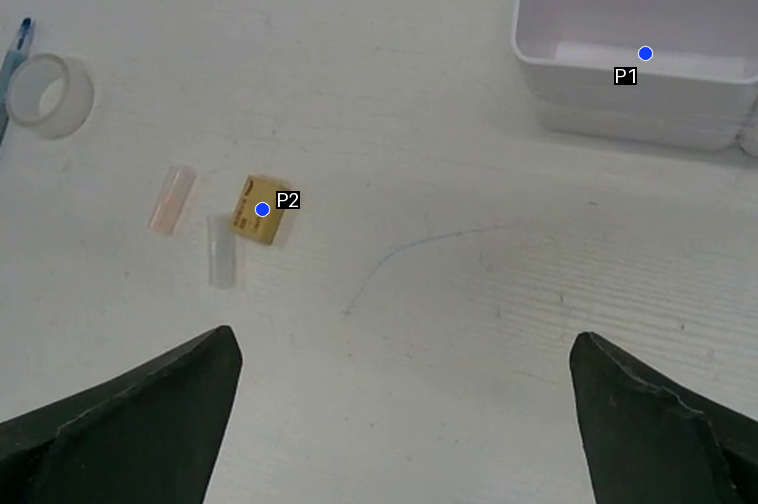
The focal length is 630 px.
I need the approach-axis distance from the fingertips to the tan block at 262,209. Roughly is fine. 6 inches.
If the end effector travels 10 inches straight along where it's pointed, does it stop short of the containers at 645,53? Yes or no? No.
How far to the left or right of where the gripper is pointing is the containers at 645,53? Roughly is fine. Right: 4 inches.
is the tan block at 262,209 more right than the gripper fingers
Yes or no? No.
